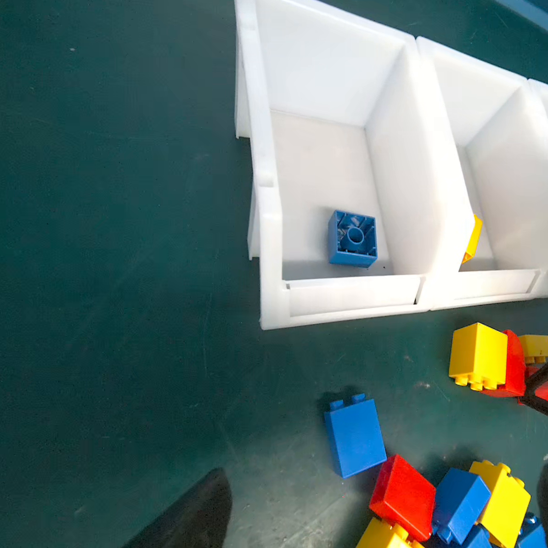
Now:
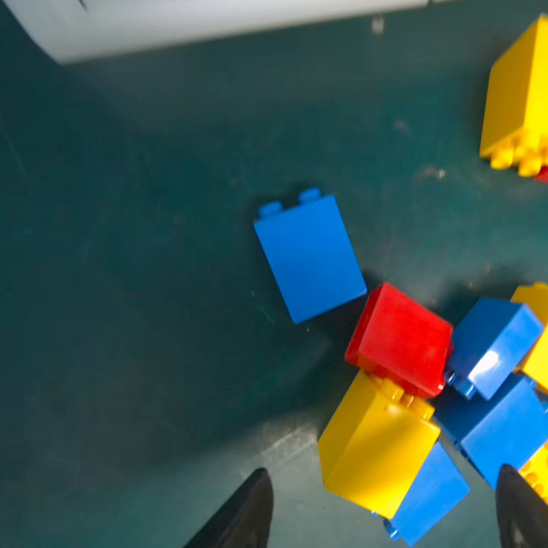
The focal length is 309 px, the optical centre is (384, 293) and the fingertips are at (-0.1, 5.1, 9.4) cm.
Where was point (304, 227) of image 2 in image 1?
[356, 417]
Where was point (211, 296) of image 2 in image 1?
[288, 454]
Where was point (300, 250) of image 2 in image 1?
[352, 431]
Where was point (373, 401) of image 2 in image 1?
[391, 540]
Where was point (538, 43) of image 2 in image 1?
[478, 334]
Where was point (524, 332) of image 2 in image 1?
[479, 496]
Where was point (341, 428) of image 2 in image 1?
out of view
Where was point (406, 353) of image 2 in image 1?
[410, 506]
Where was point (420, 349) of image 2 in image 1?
[418, 504]
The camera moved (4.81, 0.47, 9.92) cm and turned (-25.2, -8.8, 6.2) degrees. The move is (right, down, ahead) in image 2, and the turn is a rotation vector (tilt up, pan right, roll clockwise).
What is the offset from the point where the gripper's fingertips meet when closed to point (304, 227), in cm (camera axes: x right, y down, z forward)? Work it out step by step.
Same point in image 1: (356, 417)
Lens distortion: small
Corrected for the turn = (356, 417) rotated by (25.2, 8.8, -6.2) degrees = (410, 275)
Parallax in x = 410 - 304 = 106 px
Pixels from centre = 410 - 384 = 26 px
Depth = (focal length * move right - pixels from centre * move ahead) / parallax = (309 * 4.81 - 26 * 9.92) / 106 = (1486.29 - 257.92) / 106 = 1228.37 / 106 = 11.6 cm
Right of the camera ≈ -3.0 cm
Down from the camera ≈ -2.3 cm
Offset = (right, down, depth) - fingertips = (-3.0, -2.3, 11.6) - (-0.1, 5.1, 9.4) = (-2.9, -7.4, 2.2) cm
Would the fingertips close on that exact spot? no
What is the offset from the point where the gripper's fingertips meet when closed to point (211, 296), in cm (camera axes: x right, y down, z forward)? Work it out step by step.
Same point in image 1: (288, 454)
Lens distortion: small
Corrected for the turn = (288, 454) rotated by (25.2, 8.8, -6.2) degrees = (355, 309)
Parallax in x = 355 - 211 = 144 px
Pixels from centre = 355 - 384 = -29 px
Depth = (focal length * move right - pixels from centre * move ahead) / parallax = (309 * 4.81 - (-29) * 9.92) / 144 = (1486.29 - (-287.68)) / 144 = 1773.97 / 144 = 12.3 cm
Right of the camera = (x - centre x) * depth / focal length = (211 - 384) * 12.3 / 309 = -6.9 cm
Down from the camera = (y - centre y) * depth / focal length = (296 - 293) * 12.3 / 309 = 0.1 cm
Offset = (right, down, depth) - fingertips = (-6.9, 0.1, 12.3) - (-0.1, 5.1, 9.4) = (-6.8, -5.0, 2.9) cm
Would the fingertips close on that exact spot? no
